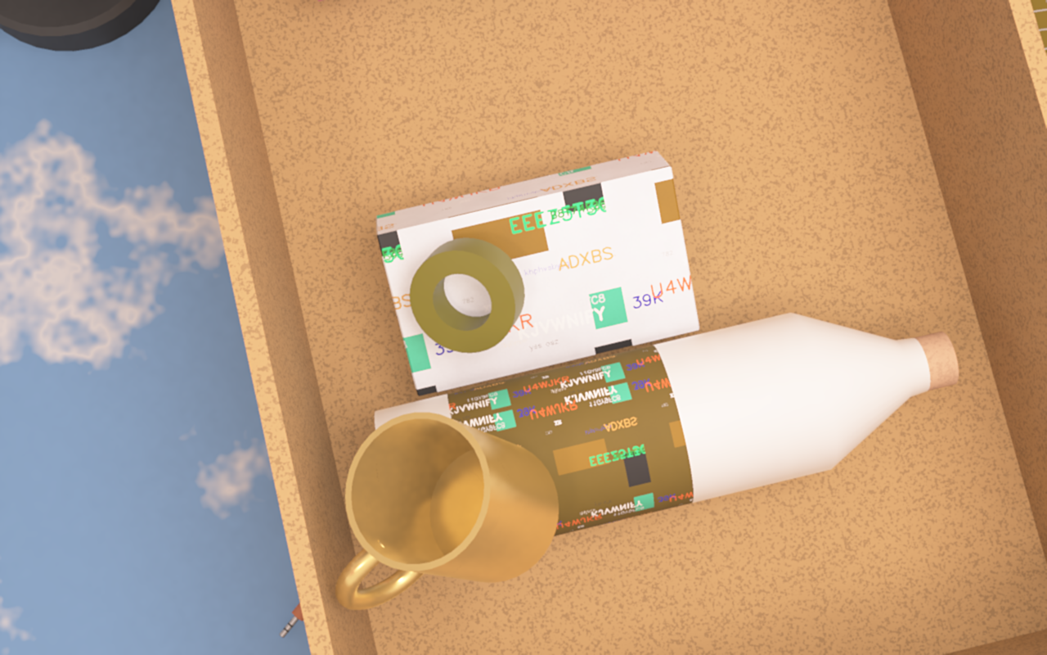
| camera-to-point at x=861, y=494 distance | 83.0 centimeters |
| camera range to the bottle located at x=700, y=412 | 74.8 centimeters |
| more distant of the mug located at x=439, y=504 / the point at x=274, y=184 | the point at x=274, y=184 |
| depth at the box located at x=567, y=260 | 78.6 centimeters |
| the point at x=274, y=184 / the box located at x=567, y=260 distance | 18.9 centimeters |
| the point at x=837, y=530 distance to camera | 82.7 centimeters |
